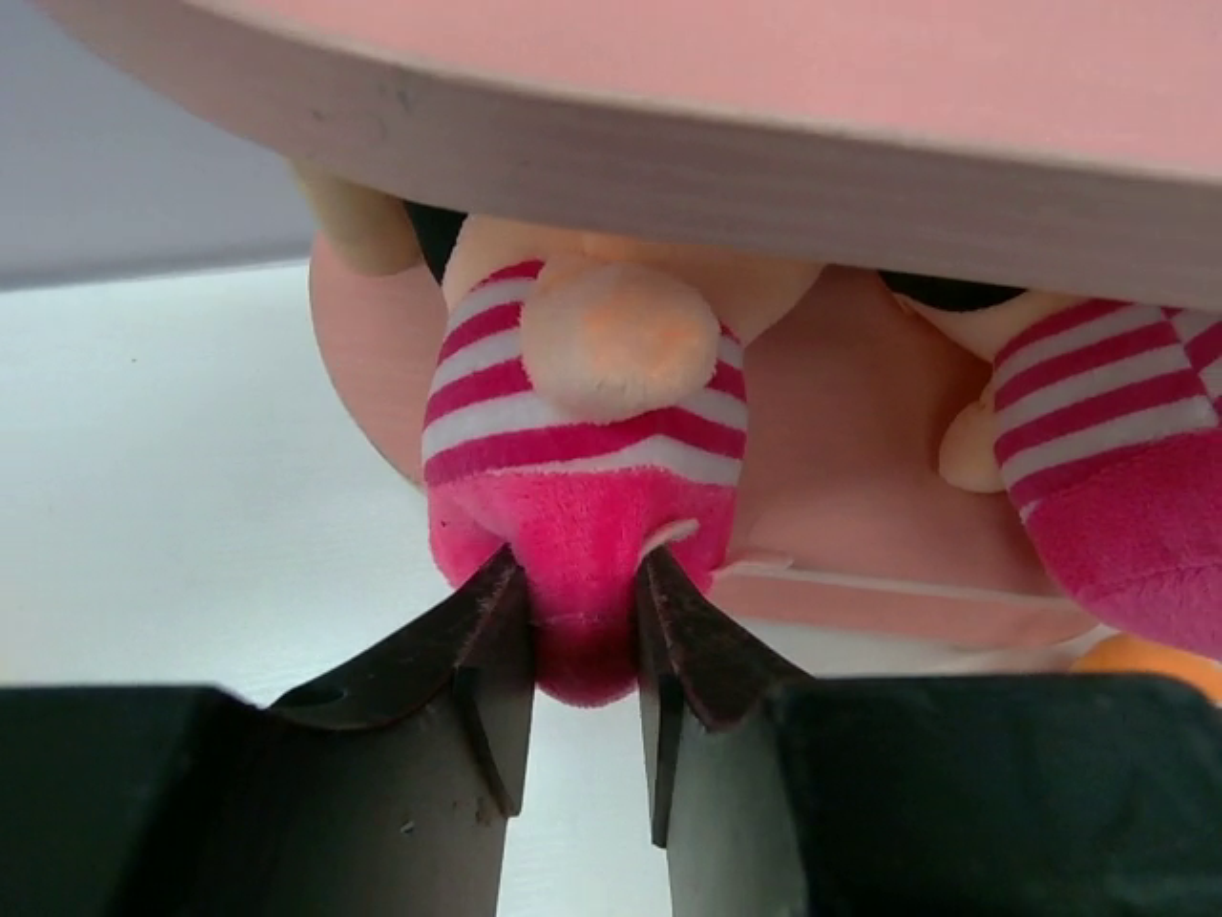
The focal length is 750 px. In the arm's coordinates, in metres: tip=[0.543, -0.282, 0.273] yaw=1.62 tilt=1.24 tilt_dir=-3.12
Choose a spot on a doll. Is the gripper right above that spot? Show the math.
Doll: pixel (1093, 425)
Spot straight below the gripper: (587, 550)
Offset right in the image ≈ 0.103 m
Offset up in the image ≈ 0.024 m
Image right, in the arm's axes = (cos(yaw), sin(yaw)) = (cos(1.62), sin(1.62)) = (-0.049, 0.999)
Image up, in the arm's axes = (-sin(yaw), cos(yaw)) = (-0.999, -0.049)
Move = offset right × image right + offset up × image up = 0.103 × (-0.049, 0.999) + 0.024 × (-0.999, -0.049) = (-0.029, 0.102) m
Goal = tip + move = (0.543, -0.282) + (-0.029, 0.102) = (0.514, -0.180) m
Distance to move = √((-0.029)² + 0.102²) = 0.106 m
Lined up (within 0.02 m)? 0.106 ≥ 0.02, so no
